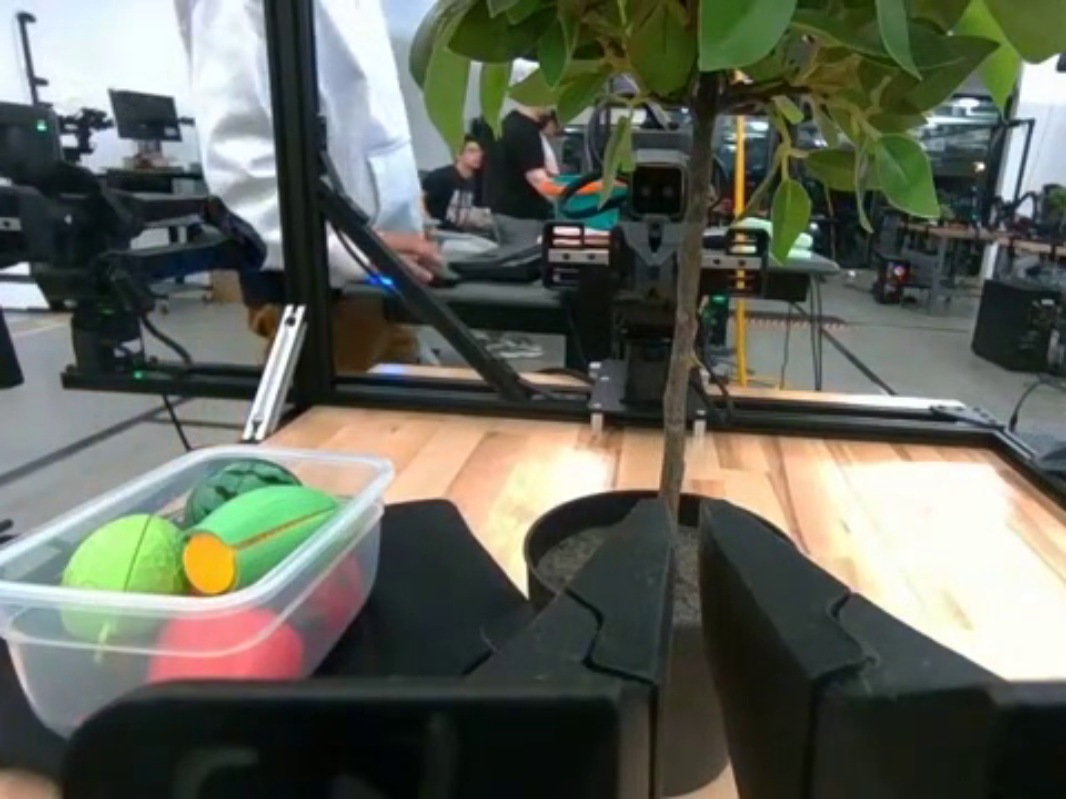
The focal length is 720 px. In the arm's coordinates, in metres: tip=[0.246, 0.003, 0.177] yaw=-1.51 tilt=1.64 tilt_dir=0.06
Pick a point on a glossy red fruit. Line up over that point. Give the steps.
Glossy red fruit: at (267, 662)
Spot straight below the gripper: below the image
Offset right in the image ≈ -0.156 m
Offset up in the image ≈ 0.168 m
Image right, in the arm's axes = (cos(yaw), sin(yaw)) = (cos(-1.51), sin(-1.51)) = (0.061, -0.998)
Image up, in the arm's axes = (-sin(yaw), cos(yaw)) = (0.998, 0.061)
Move = offset right × image right + offset up × image up = -0.156 × (0.061, -0.998) + 0.168 × (0.998, 0.061) = (0.158, 0.166) m
New position = tip + move = (0.246, 0.003) + (0.158, 0.166) = (0.404, 0.169) m
Distance to move = √(0.158² + 0.166²) = 0.229 m
Lined up before moving (within 0.02 m)? 0.229 ≥ 0.02, so no
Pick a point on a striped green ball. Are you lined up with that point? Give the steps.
Striped green ball: at (254, 473)
Spot straight below the gripper: below the image
Offset right in the image ≈ -0.203 m
Offset up in the image ≈ 0.259 m
Image right, in the arm's axes = (cos(yaw), sin(yaw)) = (cos(-1.51), sin(-1.51)) = (0.061, -0.998)
Image up, in the arm's axes = (-sin(yaw), cos(yaw)) = (0.998, 0.061)
Move = offset right × image right + offset up × image up = -0.203 × (0.061, -0.998) + 0.259 × (0.998, 0.061) = (0.246, 0.218) m
New position = tip + move = (0.246, 0.003) + (0.246, 0.218) = (0.492, 0.221) m
Distance to move = √(0.246² + 0.218²) = 0.329 m
Lined up (within 0.02 m)? 0.329 ≥ 0.02, so no
